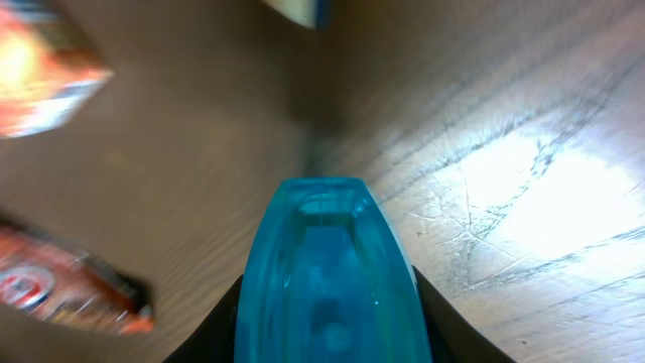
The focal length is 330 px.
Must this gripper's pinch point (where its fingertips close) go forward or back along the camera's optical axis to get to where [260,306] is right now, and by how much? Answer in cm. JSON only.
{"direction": "back", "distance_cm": 1.8}

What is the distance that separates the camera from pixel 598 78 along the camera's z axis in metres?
0.107

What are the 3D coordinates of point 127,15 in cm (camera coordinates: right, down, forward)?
(-8.3, -7.1, 14.0)

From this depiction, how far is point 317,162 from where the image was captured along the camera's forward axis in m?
0.149

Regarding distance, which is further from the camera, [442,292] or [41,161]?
[41,161]

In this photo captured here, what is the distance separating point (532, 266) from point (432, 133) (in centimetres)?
7.7

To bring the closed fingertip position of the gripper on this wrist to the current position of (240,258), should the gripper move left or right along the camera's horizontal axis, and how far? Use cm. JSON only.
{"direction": "left", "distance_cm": 4.6}

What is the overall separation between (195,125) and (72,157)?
0.091m

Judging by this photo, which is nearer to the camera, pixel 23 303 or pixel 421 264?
pixel 421 264

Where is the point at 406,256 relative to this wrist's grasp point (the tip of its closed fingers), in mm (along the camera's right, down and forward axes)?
(43, 2, 64)

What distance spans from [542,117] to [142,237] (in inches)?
8.64

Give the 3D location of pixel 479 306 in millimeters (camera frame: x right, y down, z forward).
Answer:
(80, 63, 162)

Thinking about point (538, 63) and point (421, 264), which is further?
point (421, 264)

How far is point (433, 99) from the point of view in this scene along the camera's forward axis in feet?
0.405

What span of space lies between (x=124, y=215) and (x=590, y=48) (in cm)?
23.7

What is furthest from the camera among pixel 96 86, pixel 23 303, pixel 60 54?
pixel 23 303

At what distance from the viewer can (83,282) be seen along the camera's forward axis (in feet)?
0.732

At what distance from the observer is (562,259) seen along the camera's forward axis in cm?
13.9

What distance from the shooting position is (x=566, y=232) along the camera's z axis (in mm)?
133

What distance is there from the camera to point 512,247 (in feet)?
0.468

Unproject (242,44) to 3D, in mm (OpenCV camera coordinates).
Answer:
(-32, -55, 133)

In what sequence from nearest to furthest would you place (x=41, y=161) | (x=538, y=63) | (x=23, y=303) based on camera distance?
(x=538, y=63) < (x=41, y=161) < (x=23, y=303)

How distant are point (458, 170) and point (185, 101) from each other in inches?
4.91

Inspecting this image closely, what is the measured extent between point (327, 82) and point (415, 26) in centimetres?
3.8

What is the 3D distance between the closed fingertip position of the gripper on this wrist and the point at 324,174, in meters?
0.067

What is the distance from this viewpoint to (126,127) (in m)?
0.168

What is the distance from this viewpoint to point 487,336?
0.169 metres
